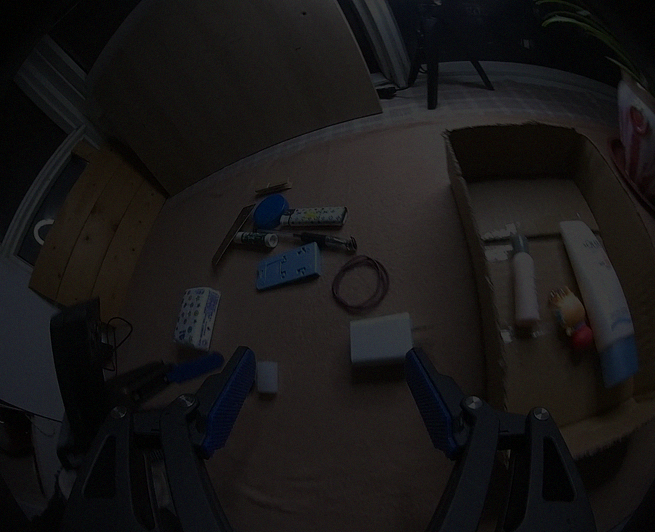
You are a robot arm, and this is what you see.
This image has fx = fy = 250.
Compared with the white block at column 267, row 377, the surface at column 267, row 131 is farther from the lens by 6.9 inches.
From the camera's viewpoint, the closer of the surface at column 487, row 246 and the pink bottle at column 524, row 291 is the pink bottle at column 524, row 291.
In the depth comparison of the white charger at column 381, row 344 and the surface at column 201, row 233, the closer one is the white charger at column 381, row 344.
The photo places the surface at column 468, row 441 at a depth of 2.1 inches.
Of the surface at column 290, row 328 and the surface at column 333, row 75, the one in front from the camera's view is the surface at column 290, row 328.
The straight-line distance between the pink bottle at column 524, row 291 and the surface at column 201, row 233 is 17.6 inches.
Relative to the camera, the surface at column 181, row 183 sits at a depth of 20.4 inches.
